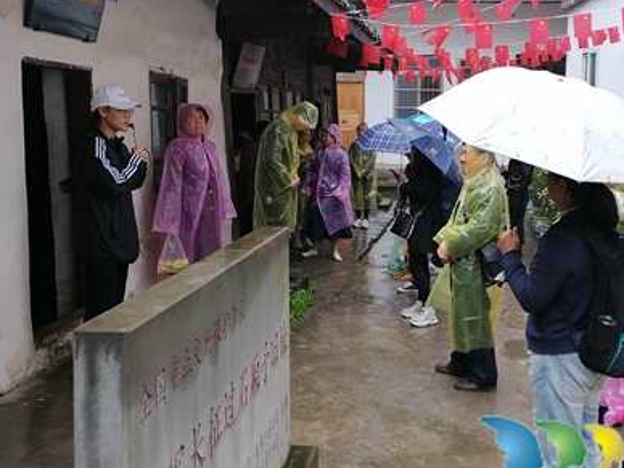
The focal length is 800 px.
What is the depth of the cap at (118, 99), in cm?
420.0
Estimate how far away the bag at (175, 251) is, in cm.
570.0
